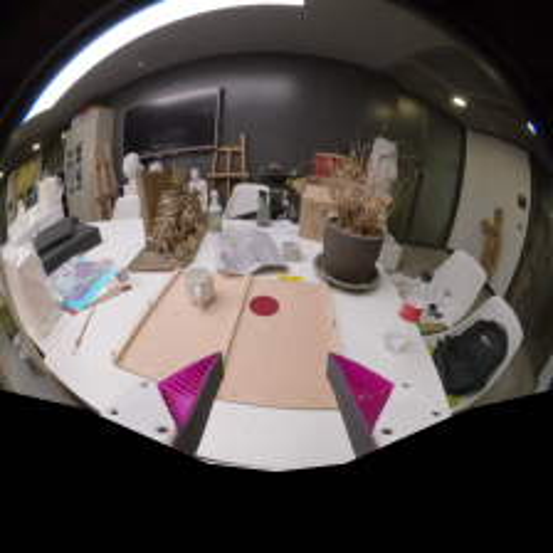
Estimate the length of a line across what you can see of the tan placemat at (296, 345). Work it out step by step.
True size ~ 24.3 cm
Opposite edges: (235, 338), (331, 350)
Size in the image = sqrt((331 - 235)**2 + (350 - 338)**2) = 97 px
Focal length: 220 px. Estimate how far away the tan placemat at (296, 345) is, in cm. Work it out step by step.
Distance from the camera = focal length * true size / size in the image = 220 * 24.3 / 97 = 55.1 cm
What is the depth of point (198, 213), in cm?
105.0
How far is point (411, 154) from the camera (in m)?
2.300
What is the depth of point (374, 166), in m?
1.963
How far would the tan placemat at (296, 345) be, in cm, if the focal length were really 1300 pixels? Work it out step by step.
Distance from the camera = focal length * true size / size in the image = 1300 * 24.3 / 97 = 325.7 cm
